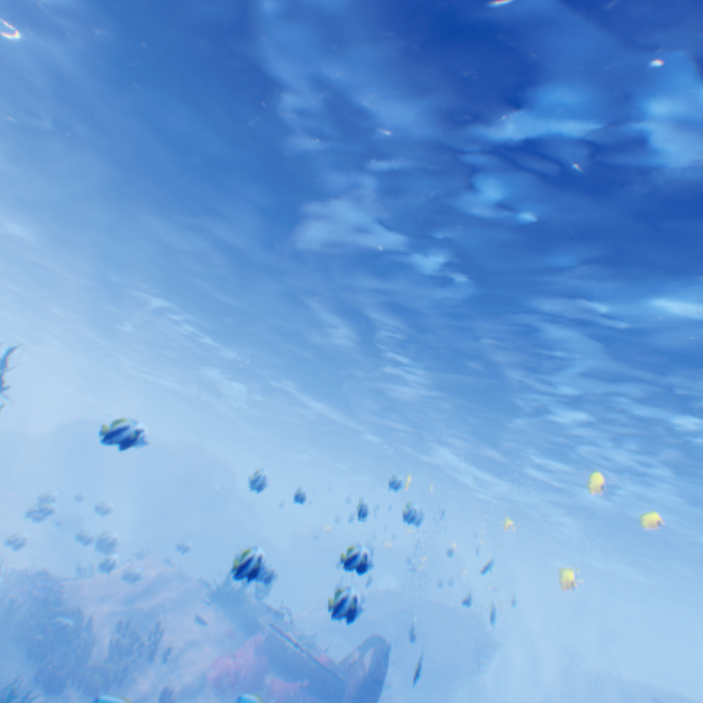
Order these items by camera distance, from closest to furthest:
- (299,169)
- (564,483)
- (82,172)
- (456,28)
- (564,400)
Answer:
(456,28)
(299,169)
(82,172)
(564,400)
(564,483)

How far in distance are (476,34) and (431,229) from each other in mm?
4826

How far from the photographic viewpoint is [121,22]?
900 centimetres

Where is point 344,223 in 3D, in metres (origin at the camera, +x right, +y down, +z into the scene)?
(-0.18, -3.29, 12.32)

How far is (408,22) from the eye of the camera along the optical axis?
708 centimetres

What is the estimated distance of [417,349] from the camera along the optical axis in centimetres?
1749

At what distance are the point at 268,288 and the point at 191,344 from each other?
446 inches

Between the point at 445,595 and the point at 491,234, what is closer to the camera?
the point at 491,234

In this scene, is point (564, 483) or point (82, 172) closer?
point (82, 172)

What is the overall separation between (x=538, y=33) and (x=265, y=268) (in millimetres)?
11097

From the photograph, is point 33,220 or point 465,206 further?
point 33,220

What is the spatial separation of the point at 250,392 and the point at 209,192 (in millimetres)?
20096

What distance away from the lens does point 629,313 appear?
11.6m

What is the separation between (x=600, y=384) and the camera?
1518cm

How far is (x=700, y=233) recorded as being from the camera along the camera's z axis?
8.75 m

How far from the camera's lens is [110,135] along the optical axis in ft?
40.8

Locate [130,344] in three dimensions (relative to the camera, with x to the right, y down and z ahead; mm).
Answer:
(-13908, -595, 31753)

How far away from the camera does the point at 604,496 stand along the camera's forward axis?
990 inches

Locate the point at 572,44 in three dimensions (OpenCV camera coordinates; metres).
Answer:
(3.14, -4.38, 6.55)

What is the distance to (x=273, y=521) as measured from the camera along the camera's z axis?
63409 millimetres

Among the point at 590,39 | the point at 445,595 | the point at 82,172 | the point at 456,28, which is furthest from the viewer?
the point at 445,595

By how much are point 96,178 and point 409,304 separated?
10.2 metres

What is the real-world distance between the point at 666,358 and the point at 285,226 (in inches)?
418
